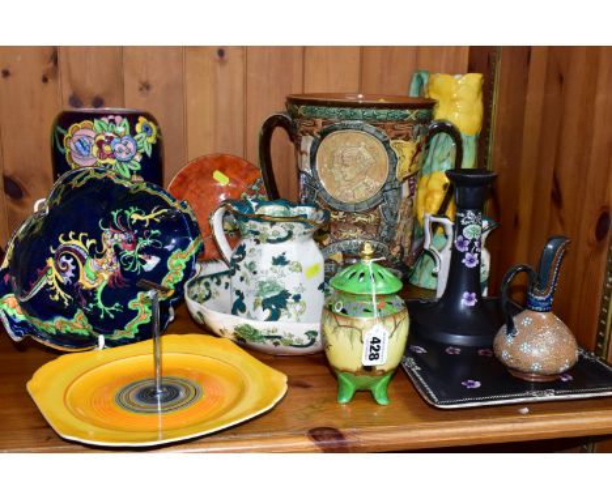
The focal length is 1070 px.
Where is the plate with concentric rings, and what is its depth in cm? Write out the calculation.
Pixel: (135, 400)
Edge pixels: (35, 400), (284, 382)
Size in pixels = sqrt((284 - 35)**2 + (400 - 382)**2) = 250 px
True size ~ 27.2 cm
Distance = focal length * true size / size in pixels = 1070 * 27.2 / 250 = 116.4 cm
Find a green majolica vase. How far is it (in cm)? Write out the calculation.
Pixel: (364, 328)
Edge pixels: (362, 389), (366, 243)
Size in pixels = sqrt((366 - 362)**2 + (389 - 243)**2) = 146 px
True size ~ 15.7 cm
Distance = focal length * true size / size in pixels = 1070 * 15.7 / 146 = 115.1 cm
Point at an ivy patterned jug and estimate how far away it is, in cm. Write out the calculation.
Pixel: (273, 259)
Edge pixels: (254, 200), (294, 321)
Size in pixels = sqrt((294 - 254)**2 + (321 - 200)**2) = 127 px
True size ~ 15.1 cm
Distance = focal length * true size / size in pixels = 1070 * 15.1 / 127 = 127.2 cm
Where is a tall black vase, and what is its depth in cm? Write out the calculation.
Pixel: (463, 274)
Edge pixels: (454, 344), (475, 170)
Size in pixels = sqrt((475 - 454)**2 + (344 - 170)**2) = 175 px
True size ~ 21.5 cm
Distance = focal length * true size / size in pixels = 1070 * 21.5 / 175 = 131.5 cm
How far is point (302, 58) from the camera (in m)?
1.561
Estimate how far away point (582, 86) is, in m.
1.317
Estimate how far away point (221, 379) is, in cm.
120.1
